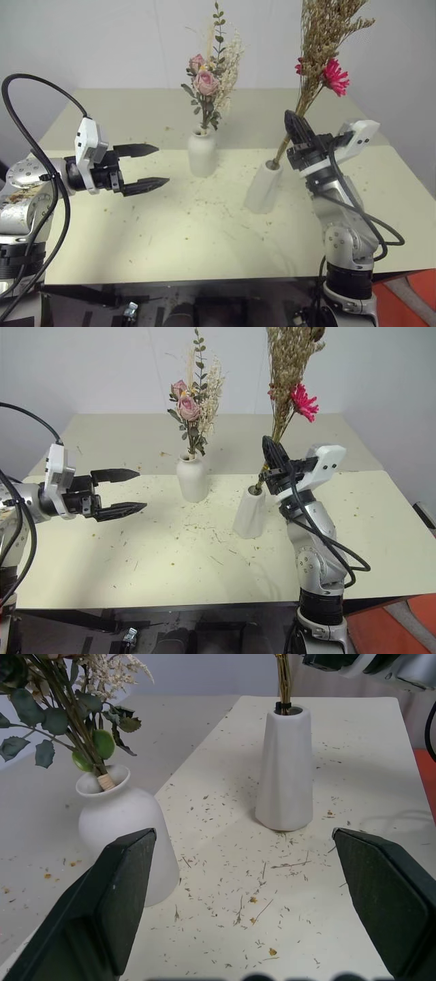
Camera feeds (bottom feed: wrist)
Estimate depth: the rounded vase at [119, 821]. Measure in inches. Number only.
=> 8.6
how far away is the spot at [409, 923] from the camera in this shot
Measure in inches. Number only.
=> 2.5
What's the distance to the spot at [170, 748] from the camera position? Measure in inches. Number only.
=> 22.0
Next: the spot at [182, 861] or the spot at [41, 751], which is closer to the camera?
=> spot at [41, 751]
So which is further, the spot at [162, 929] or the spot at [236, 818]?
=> spot at [236, 818]
